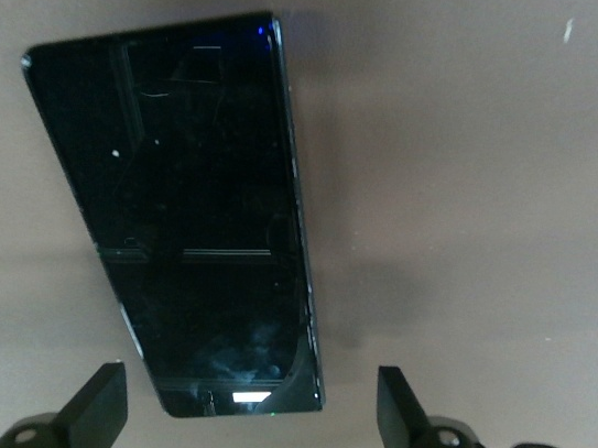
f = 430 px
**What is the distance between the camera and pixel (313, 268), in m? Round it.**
Around 0.17 m.

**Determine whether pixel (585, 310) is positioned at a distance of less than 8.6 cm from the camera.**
no

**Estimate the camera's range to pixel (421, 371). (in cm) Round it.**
20 cm or so.

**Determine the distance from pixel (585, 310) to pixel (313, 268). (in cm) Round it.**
It's about 12 cm.

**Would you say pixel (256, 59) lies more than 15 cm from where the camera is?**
no

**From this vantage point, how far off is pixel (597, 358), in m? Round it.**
It's roughly 0.20 m from the lens.

